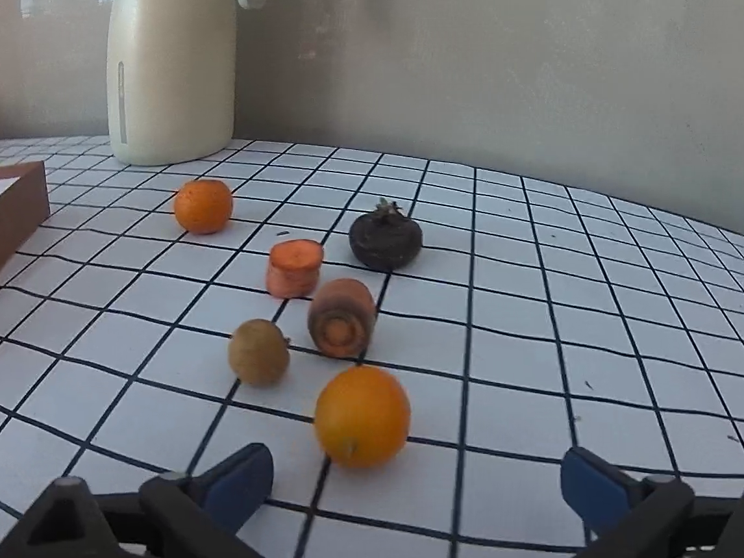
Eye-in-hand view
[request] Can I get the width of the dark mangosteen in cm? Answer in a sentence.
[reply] I'd estimate 4.1 centimetres.
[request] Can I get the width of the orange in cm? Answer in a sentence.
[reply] I'd estimate 3.1 centimetres.
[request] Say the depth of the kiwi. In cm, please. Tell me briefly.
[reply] About 17.7 centimetres.
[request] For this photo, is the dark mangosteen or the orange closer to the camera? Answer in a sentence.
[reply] The orange is closer to the camera.
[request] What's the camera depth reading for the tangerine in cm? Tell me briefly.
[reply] Around 27.5 centimetres.
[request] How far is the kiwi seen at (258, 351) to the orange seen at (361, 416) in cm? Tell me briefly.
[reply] Best guess: 5.6 centimetres.
